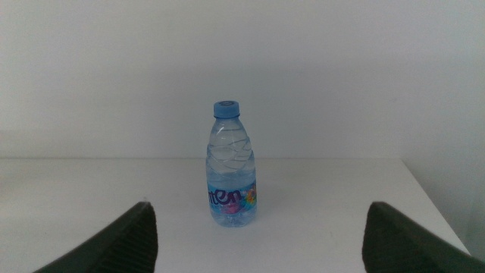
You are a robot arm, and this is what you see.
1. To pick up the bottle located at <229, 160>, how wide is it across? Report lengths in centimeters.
~6.2 centimeters
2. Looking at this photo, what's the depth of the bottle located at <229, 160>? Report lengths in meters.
~0.425 meters
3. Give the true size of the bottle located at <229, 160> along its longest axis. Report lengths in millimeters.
~166 millimeters
